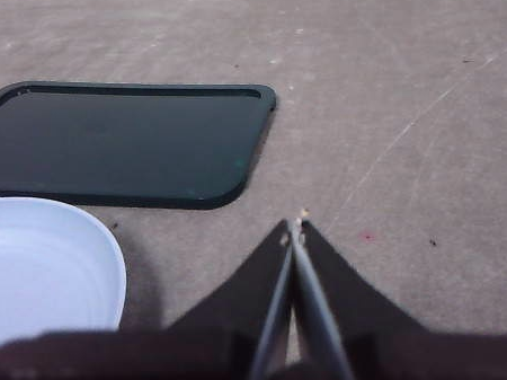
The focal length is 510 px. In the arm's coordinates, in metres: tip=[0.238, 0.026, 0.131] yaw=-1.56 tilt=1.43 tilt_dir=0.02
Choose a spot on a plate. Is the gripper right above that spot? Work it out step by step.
Plate: pixel (5, 272)
Going straight down, the gripper lands: below the image
Offset right in the image ≈ -0.176 m
Offset up in the image ≈ 0.131 m
Image right, in the arm's axes = (cos(yaw), sin(yaw)) = (cos(-1.56), sin(-1.56)) = (0.011, -1.000)
Image up, in the arm's axes = (-sin(yaw), cos(yaw)) = (1.000, 0.011)
Move = offset right × image right + offset up × image up = -0.176 × (0.011, -1.000) + 0.131 × (1.000, 0.011) = (0.129, 0.177) m
Target = tip + move = (0.238, 0.026) + (0.129, 0.177) = (0.367, 0.203) m
Distance to move = √(0.129² + 0.177²) = 0.219 m
Lined up (within 0.02 m)? 0.219 ≥ 0.02, so no
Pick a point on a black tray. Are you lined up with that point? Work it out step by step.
Black tray: pixel (105, 141)
Going straight down, the gripper lands: below the image
Offset right in the image ≈ -0.152 m
Offset up in the image ≈ 0.253 m
Image right, in the arm's axes = (cos(yaw), sin(yaw)) = (cos(-1.56), sin(-1.56)) = (0.011, -1.000)
Image up, in the arm's axes = (-sin(yaw), cos(yaw)) = (1.000, 0.011)
Move = offset right × image right + offset up × image up = -0.152 × (0.011, -1.000) + 0.253 × (1.000, 0.011) = (0.251, 0.155) m
Target = tip + move = (0.238, 0.026) + (0.251, 0.155) = (0.489, 0.181) m
Distance to move = √(0.251² + 0.155²) = 0.295 m
Lined up (within 0.02 m)? 0.295 ≥ 0.02, so no
